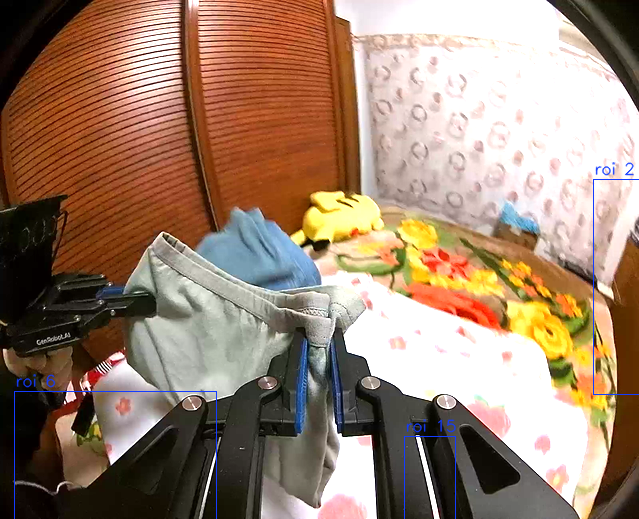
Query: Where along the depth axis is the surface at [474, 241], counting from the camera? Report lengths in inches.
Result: 36.9 in.
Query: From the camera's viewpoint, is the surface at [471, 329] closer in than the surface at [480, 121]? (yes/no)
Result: Yes.
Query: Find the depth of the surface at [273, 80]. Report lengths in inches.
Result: 29.0 in.
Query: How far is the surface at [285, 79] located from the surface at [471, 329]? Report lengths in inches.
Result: 41.6 in.
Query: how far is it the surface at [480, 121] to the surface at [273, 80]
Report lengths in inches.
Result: 50.2 in.
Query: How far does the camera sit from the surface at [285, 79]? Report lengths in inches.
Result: 30.4 in.
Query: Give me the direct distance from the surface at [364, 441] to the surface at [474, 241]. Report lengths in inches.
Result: 40.4 in.
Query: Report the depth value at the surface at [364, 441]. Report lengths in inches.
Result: 8.1 in.
